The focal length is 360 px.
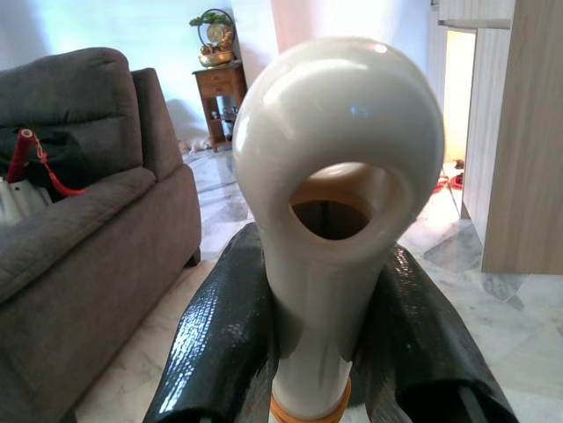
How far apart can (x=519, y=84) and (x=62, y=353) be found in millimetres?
1368

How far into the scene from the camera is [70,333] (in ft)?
2.94

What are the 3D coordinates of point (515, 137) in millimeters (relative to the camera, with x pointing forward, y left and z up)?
(1015, -656, 208)

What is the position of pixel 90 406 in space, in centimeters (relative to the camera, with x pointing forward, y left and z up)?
(102.4, 55.9, -56.5)

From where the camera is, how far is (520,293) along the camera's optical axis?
3.719ft

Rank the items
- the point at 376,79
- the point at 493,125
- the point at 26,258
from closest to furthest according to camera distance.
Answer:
1. the point at 376,79
2. the point at 26,258
3. the point at 493,125

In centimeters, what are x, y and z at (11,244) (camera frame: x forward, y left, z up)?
(83.2, 63.7, -8.0)

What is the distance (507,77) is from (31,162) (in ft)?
4.33

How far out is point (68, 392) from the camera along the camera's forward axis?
0.91 metres

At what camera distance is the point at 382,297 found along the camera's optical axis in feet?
0.24

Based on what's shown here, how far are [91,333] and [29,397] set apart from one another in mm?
178

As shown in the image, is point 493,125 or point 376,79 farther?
point 493,125

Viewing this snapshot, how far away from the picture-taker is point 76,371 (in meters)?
0.92

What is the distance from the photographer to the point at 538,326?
39.83 inches

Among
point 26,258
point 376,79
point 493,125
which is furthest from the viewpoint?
point 493,125

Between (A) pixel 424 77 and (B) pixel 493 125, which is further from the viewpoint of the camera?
(B) pixel 493 125

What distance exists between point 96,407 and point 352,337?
1.22 metres

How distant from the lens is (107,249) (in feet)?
3.23

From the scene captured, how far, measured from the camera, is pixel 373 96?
0.226ft

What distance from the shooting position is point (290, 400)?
9.3 cm

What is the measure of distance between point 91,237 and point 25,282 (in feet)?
0.58

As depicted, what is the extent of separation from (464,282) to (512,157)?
17.39 inches
